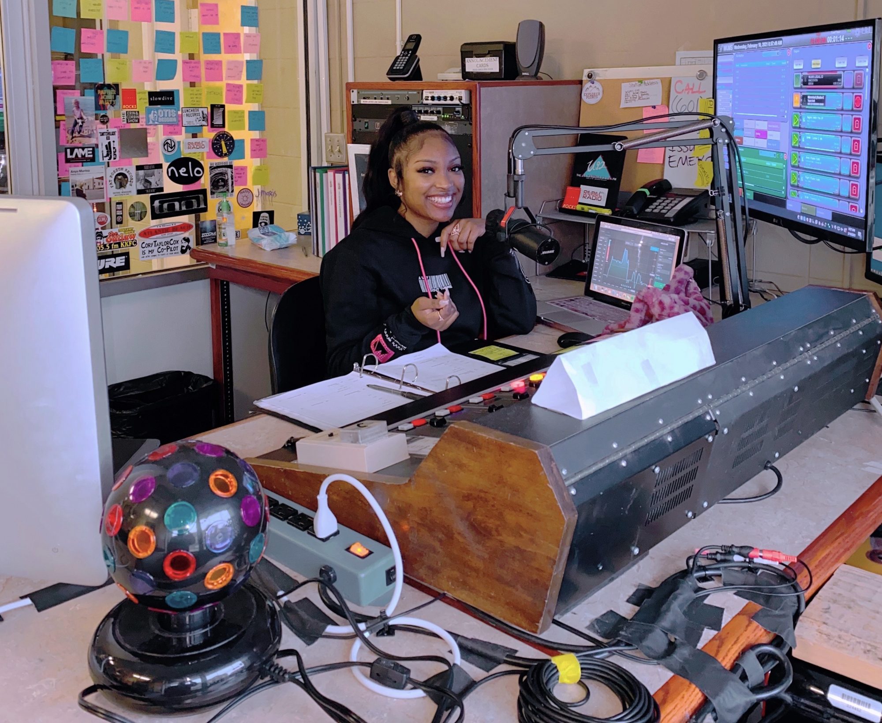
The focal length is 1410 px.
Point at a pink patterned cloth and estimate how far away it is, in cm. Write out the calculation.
Location: (666, 303)
Endpoints: (603, 329), (700, 291)
Span in pixels = sqrt((700 - 603)^2 + (329 - 291)^2) = 104 px
True span ≈ 20.7 cm
Distance = focal length * true span / span in pixels = 1410 * 20.7 / 104 = 280.6 cm
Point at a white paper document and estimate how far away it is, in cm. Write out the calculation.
Location: (368, 400)
Endpoints: (256, 405), (501, 367)
Span in pixels = sqrt((501 - 256)^2 + (405 - 367)^2) = 248 px
True span ≈ 47.7 cm
Distance = focal length * true span / span in pixels = 1410 * 47.7 / 248 = 271.2 cm
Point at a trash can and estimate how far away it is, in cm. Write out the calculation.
Location: (164, 405)
Endpoints: (110, 411), (218, 400)
Span in pixels = sqrt((218 - 110)^2 + (411 - 400)^2) = 109 px
True span ≈ 30.7 cm
Distance = focal length * true span / span in pixels = 1410 * 30.7 / 109 = 397.1 cm
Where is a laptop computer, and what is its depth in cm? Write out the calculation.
Location: (617, 274)
Endpoints: (555, 325), (670, 226)
Span in pixels = sqrt((670 - 555)^2 + (325 - 226)^2) = 152 px
True span ≈ 35.6 cm
Distance = focal length * true span / span in pixels = 1410 * 35.6 / 152 = 330.2 cm
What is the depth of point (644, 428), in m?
2.086
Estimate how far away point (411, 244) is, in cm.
319.7
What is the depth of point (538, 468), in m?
1.932
